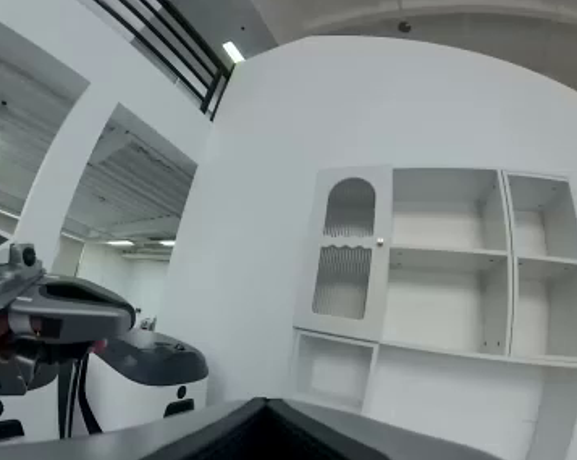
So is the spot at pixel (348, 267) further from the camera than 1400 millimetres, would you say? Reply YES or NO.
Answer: NO.
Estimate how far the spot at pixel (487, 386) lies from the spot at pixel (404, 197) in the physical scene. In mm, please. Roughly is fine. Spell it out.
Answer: Eight hundred nineteen millimetres.
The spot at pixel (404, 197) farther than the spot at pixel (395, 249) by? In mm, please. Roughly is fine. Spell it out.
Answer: Two hundred fifty-two millimetres.
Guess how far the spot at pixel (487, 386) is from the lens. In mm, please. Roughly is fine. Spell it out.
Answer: Six hundred thirty-seven millimetres.
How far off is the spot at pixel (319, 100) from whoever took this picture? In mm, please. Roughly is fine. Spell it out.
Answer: One thousand five hundred forty-four millimetres.
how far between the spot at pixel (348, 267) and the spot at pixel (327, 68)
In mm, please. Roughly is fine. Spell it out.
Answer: One thousand five hundred forty millimetres.
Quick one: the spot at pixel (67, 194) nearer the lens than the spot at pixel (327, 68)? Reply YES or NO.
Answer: YES.
